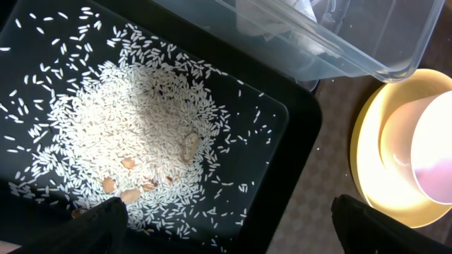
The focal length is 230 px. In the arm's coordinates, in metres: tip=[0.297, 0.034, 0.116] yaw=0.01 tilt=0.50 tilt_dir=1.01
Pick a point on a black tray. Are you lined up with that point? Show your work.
Black tray: pixel (178, 32)
Going straight down, the gripper lands at: (189, 158)
Error right in the image ≈ -0.012 m
Error up in the image ≈ 0.108 m
Image right, in the arm's axes = (cos(yaw), sin(yaw)) = (cos(0.01), sin(0.01)) = (1.000, 0.010)
Image up, in the arm's axes = (-sin(yaw), cos(yaw)) = (-0.010, 1.000)
Move = error right × image right + error up × image up = -0.012 × (1.000, 0.010) + 0.108 × (-0.010, 1.000) = (-0.013, 0.108) m
Goal = tip + move = (0.297, 0.034) + (-0.013, 0.108) = (0.284, 0.142) m
Length of the move = √((-0.013)² + 0.108²) = 0.109 m
Lined up (within 0.02 m)? 0.109 ≥ 0.02, so no
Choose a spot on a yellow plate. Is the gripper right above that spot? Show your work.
Yellow plate: pixel (390, 195)
Going straight down, the gripper lands at: (189, 158)
Error right in the image ≈ 0.242 m
Error up in the image ≈ -0.054 m
Image right, in the arm's axes = (cos(yaw), sin(yaw)) = (cos(0.01), sin(0.01)) = (1.000, 0.010)
Image up, in the arm's axes = (-sin(yaw), cos(yaw)) = (-0.010, 1.000)
Move = error right × image right + error up × image up = 0.242 × (1.000, 0.010) + (-0.054) × (-0.010, 1.000) = (0.243, -0.052) m
Goal = tip + move = (0.297, 0.034) + (0.243, -0.052) = (0.540, -0.018) m
Length of the move = √(0.243² + (-0.052)²) = 0.249 m
Lined up (within 0.02 m)? 0.249 ≥ 0.02, so no
